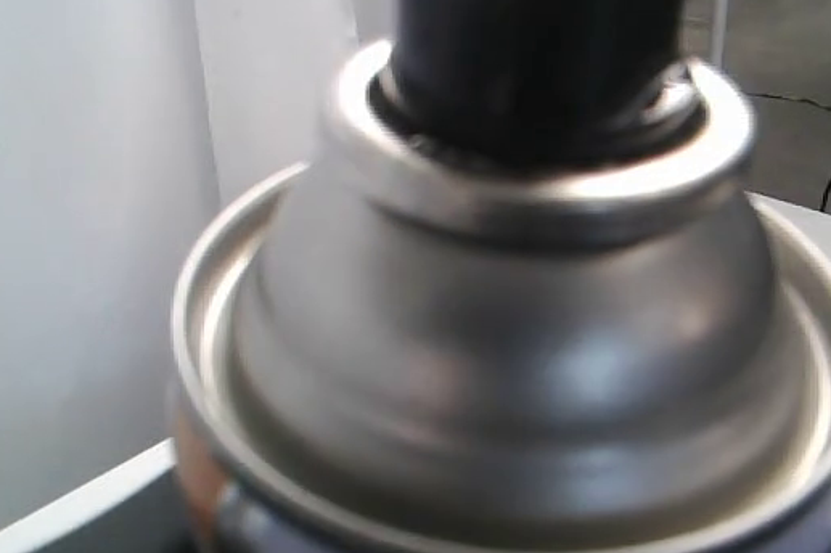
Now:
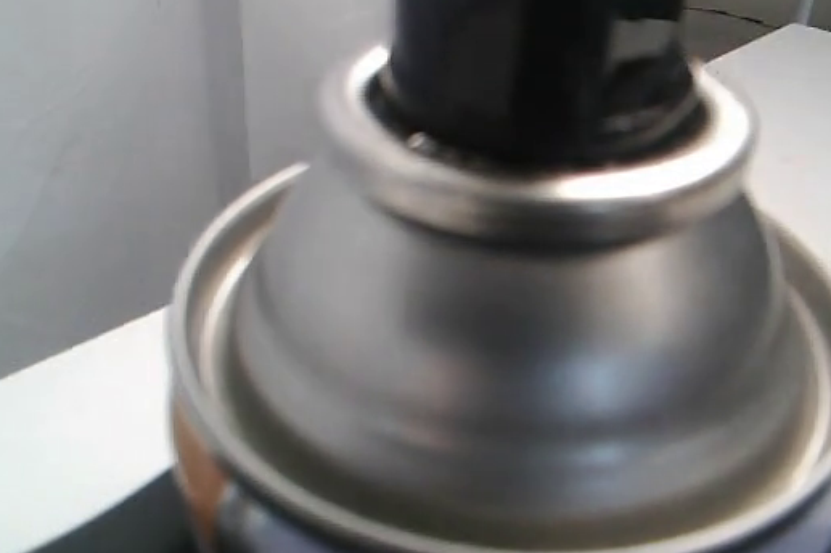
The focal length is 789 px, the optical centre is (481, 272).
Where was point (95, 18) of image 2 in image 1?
[107, 226]
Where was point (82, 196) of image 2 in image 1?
[102, 348]
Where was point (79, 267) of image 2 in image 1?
[101, 398]
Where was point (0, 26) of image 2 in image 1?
[41, 243]
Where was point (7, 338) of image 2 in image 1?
[51, 455]
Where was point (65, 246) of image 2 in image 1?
[90, 385]
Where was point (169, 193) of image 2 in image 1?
[166, 337]
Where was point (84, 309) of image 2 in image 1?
[106, 428]
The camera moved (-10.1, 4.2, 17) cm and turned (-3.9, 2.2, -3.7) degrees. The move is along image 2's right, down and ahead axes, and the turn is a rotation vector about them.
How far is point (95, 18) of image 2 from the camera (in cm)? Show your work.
Match in image 1: (107, 226)
Lens distortion: small
Corrected for the turn = (107, 226) rotated by (3.9, -2.2, 3.7) degrees = (72, 145)
Parallax in y = 145 - 18 = 127 px
Pixels from centre = 145 - 272 = -127 px
Depth = (focal length · move down - pixels from centre · move ahead) / parallax = (789 · 4.2 - (-127) · 17) / 127 = (3313.8 - (-2159)) / 127 = 5472.8 / 127 = 43.1 cm
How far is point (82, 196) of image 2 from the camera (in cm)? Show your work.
Match in image 1: (102, 348)
Lens distortion: small
Corrected for the turn = (102, 348) rotated by (3.9, -2.2, 3.7) degrees = (63, 269)
Parallax in y = 269 - 196 = 73 px
Pixels from centre = 269 - 272 = -3 px
Depth = (focal length · move down - pixels from centre · move ahead) / parallax = (789 · 4.2 - (-3) · 17) / 73 = (3313.8 - (-51)) / 73 = 3364.8 / 73 = 46.1 cm
